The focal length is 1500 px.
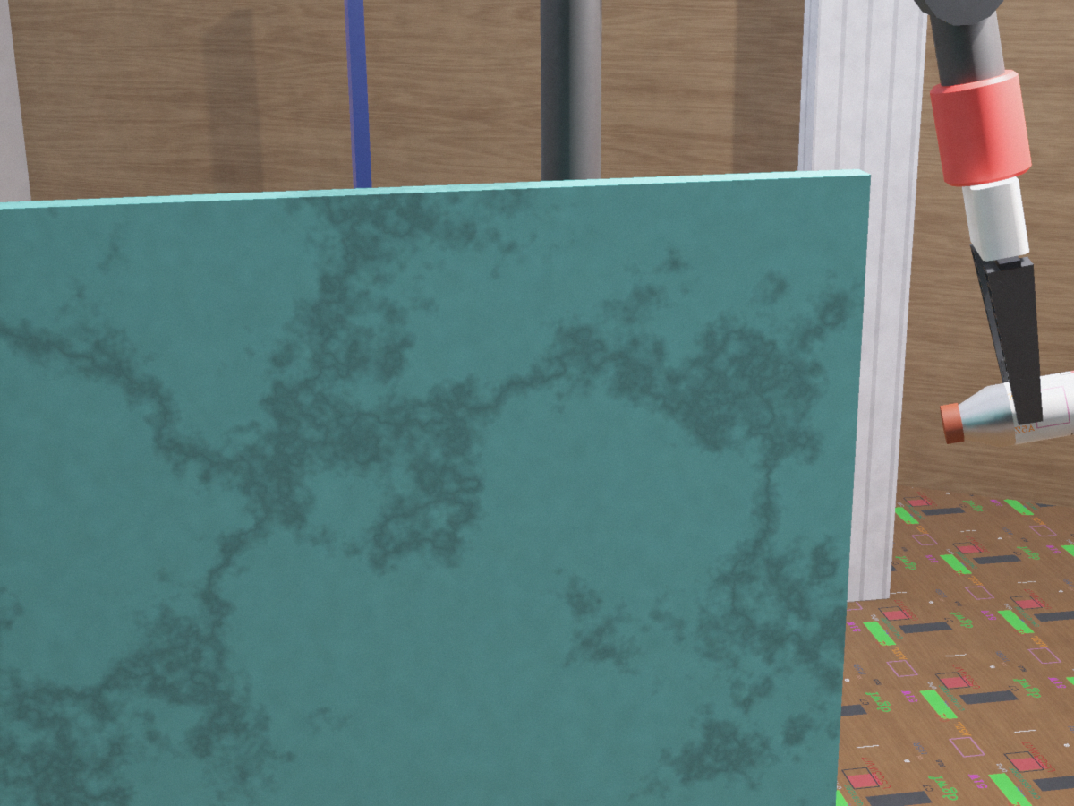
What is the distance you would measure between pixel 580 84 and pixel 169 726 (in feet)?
1.716

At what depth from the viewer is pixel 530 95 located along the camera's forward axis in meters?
4.163

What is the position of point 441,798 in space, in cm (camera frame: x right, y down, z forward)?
(-5.8, 24.2, 91.8)

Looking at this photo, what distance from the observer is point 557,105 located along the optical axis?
108.0 cm

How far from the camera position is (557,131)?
108.6cm

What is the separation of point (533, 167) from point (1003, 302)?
3221mm

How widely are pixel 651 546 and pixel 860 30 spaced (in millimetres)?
2315

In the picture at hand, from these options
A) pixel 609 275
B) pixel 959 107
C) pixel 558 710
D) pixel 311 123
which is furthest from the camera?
pixel 311 123

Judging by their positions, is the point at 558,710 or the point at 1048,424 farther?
the point at 1048,424

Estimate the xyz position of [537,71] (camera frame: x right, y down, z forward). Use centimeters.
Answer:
(0.1, -91.4, 413.4)

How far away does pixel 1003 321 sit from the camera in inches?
42.50

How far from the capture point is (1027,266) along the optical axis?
1.058m

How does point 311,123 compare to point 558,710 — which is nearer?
point 558,710

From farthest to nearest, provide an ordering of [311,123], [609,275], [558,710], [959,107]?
[311,123], [959,107], [558,710], [609,275]

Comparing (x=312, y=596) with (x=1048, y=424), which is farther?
(x=1048, y=424)

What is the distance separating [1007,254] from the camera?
42.04 inches

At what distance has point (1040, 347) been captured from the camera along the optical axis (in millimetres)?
3802

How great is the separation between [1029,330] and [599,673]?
0.420m

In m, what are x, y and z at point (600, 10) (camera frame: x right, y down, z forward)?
(0.046, -0.281, 1.072)

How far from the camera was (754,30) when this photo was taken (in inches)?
152.06

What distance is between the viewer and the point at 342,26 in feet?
14.224

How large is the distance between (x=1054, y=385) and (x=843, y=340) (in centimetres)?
32.9

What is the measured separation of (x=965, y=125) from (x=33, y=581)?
2.270 ft
